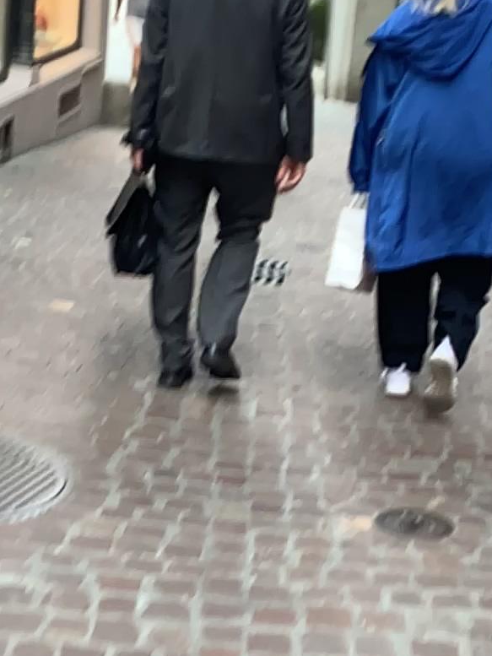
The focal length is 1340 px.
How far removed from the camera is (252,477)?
366 centimetres

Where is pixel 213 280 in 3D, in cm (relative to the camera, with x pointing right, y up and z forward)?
(-10, 15, 435)

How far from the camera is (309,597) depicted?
295 cm

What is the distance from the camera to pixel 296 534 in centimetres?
329

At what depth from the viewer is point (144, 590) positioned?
9.60 feet

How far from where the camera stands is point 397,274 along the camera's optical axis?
4.32m

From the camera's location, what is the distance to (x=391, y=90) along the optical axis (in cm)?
423

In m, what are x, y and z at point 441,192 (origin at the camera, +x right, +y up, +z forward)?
(0.62, 0.43, 4.24)

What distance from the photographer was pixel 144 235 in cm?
425

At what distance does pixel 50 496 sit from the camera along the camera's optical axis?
3398mm

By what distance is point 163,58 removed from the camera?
4105 mm
